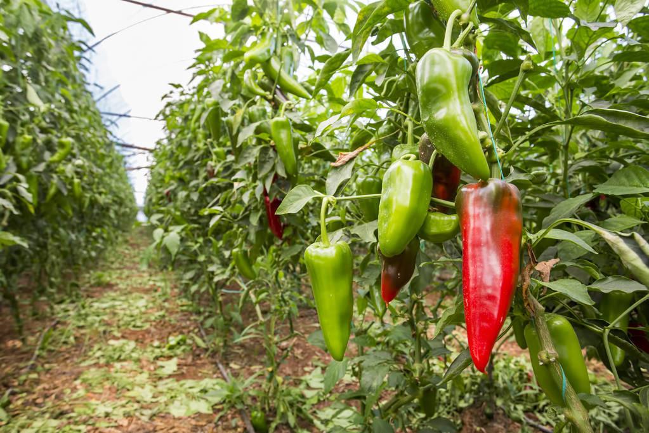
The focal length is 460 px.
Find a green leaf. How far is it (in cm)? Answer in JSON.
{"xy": [570, 289], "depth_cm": 39.9}
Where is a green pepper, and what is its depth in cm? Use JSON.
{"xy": [450, 110], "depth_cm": 36.0}
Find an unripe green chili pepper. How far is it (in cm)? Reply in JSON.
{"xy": [332, 289], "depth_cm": 48.7}
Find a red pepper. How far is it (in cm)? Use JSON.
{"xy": [488, 260], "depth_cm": 36.6}
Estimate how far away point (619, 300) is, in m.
0.51
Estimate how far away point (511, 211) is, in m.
0.37
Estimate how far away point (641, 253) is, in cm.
33.3
